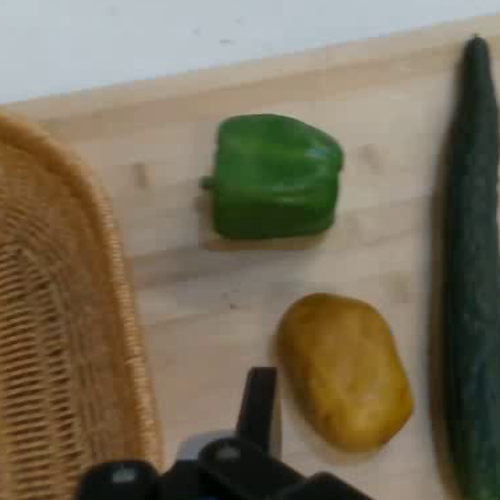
1. To push the long dark cucumber toward the yellow-brown potato, should I put my hand on the left or right side of the long dark cucumber, as seen from the camera?
A: left B: right
B
2. Which edge should a side-to-side scan start from, right or left, if the long dark cucumber is meant to come ahead of the green bell pepper at (274,178)?
A: left B: right
B
3. If the items were numbered upward starting from the bottom of the picture, which of the green bell pepper at (274,178) or the yellow-brown potato gets the smaller number?
A: the yellow-brown potato B: the green bell pepper
A
4. Suppose a fan blew on the yellow-brown potato from the side that faces away from the centre of the picture. Which way would it get pushed, right or left?
A: left B: right
A
